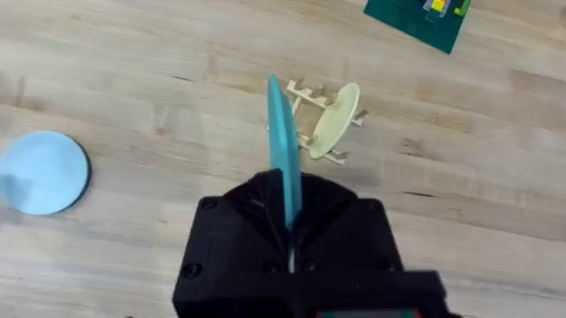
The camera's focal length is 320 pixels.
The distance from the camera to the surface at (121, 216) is 45cm.
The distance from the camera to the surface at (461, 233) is 51cm.
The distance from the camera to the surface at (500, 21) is 55cm.
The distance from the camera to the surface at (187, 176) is 47cm.
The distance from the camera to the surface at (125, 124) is 47cm.
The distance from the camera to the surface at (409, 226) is 50cm.
